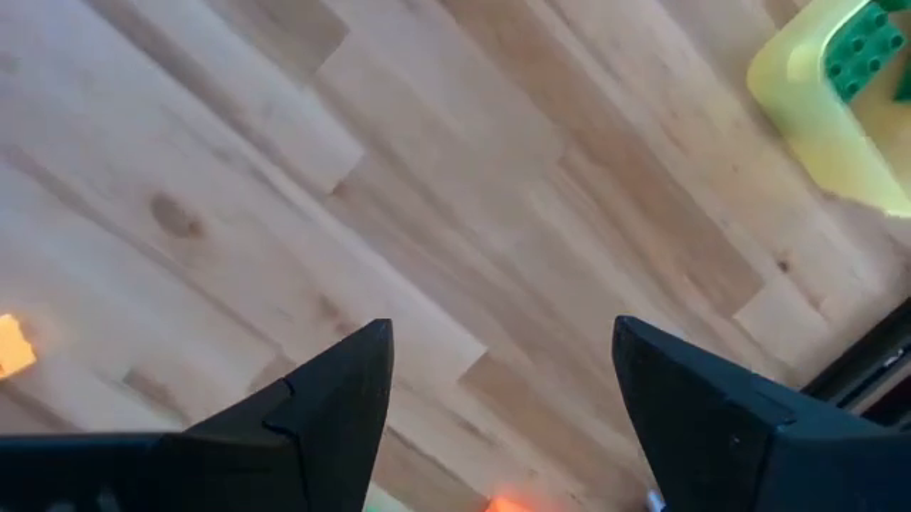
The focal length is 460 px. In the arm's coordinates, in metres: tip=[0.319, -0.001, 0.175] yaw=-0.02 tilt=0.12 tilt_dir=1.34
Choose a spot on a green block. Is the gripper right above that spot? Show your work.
Green block: at (869, 41)
Spot straight below the gripper: (474, 215)
Error right in the picture: about 0.220 m
Error up in the picture: about 0.102 m
Picture right, in the arm's axes = (cos(yaw), sin(yaw)) = (cos(-0.02), sin(-0.02)) = (1.000, -0.020)
Picture up, in the arm's axes = (-sin(yaw), cos(yaw)) = (0.020, 1.000)
Move = error right * picture right + error up * picture up = 0.220 * (1.000, -0.020) + 0.102 * (0.020, 1.000) = (0.222, 0.098) m
New position = tip + move = (0.319, -0.001) + (0.222, 0.098) = (0.541, 0.097) m
Distance to move = sqrt(0.222^2 + 0.098^2) = 0.243 m
Lined up (within 0.02 m)? 0.243 >= 0.02, so no
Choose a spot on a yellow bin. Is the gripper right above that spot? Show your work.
Yellow bin: at (851, 161)
Spot straight below the gripper: (474, 215)
Error right in the picture: about 0.202 m
Error up in the picture: about 0.037 m
Picture right, in the arm's axes = (cos(yaw), sin(yaw)) = (cos(-0.02), sin(-0.02)) = (1.000, -0.020)
Picture up, in the arm's axes = (-sin(yaw), cos(yaw)) = (0.020, 1.000)
Move = error right * picture right + error up * picture up = 0.202 * (1.000, -0.020) + 0.037 * (0.020, 1.000) = (0.203, 0.033) m
New position = tip + move = (0.319, -0.001) + (0.203, 0.033) = (0.522, 0.032) m
Distance to move = sqrt(0.203^2 + 0.033^2) = 0.206 m
Lined up (within 0.02 m)? 0.206 >= 0.02, so no
